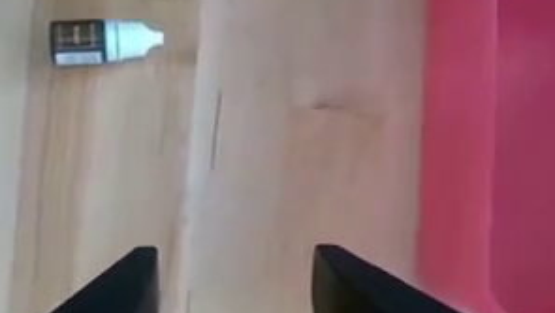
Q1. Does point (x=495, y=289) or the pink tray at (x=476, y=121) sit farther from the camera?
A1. point (x=495, y=289)

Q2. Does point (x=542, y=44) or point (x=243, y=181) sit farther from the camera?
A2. point (x=542, y=44)

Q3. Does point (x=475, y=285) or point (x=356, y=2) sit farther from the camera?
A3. point (x=356, y=2)

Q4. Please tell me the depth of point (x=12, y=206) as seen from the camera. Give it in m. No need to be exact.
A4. 0.25

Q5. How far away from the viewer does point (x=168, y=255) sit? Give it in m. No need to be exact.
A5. 0.26

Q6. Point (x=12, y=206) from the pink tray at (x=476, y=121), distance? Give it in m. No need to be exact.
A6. 0.19

